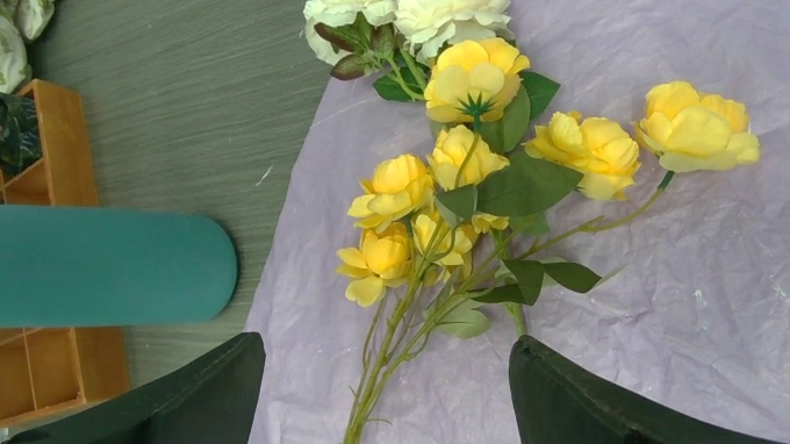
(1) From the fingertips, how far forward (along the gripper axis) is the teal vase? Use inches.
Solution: roughly 5.0 inches
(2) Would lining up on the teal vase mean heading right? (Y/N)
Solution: N
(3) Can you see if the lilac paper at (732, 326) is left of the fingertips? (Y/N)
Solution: N
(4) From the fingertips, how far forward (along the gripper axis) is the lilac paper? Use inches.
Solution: roughly 2.9 inches
